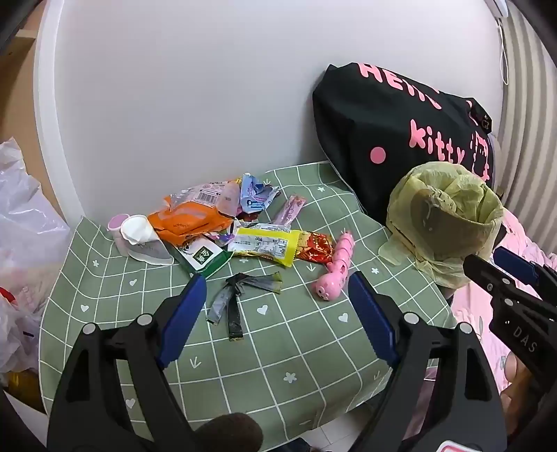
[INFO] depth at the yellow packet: 32.0 centimetres
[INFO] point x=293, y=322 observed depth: 24.8 centimetres
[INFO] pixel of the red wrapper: x=315, y=247
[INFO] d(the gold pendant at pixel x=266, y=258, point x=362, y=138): Not in frame
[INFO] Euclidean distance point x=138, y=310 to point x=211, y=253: 14.5 centimetres
